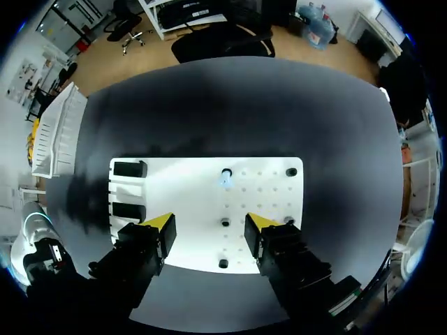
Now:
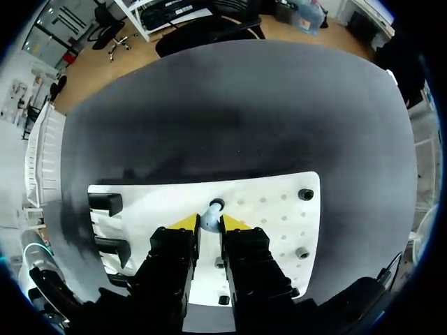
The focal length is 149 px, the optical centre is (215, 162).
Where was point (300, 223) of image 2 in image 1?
[287, 195]
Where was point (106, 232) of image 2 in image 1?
[123, 199]
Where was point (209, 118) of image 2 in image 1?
[224, 113]
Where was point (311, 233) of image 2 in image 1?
[296, 205]
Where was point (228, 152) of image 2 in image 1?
[236, 137]
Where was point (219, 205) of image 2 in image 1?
[229, 173]
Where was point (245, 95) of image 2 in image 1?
[252, 99]
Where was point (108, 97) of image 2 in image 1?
[137, 86]
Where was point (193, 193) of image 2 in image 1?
[209, 164]
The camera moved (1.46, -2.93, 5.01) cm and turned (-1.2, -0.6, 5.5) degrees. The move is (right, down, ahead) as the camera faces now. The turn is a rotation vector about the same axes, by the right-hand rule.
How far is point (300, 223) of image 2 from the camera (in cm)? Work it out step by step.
Same point in image 1: (287, 195)
Lens distortion: too large to triangulate
Depth by eye ≈ 11.4 cm
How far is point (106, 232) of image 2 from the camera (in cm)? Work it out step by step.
Same point in image 1: (123, 199)
Lens distortion: too large to triangulate
Depth by eye ≈ 14.9 cm
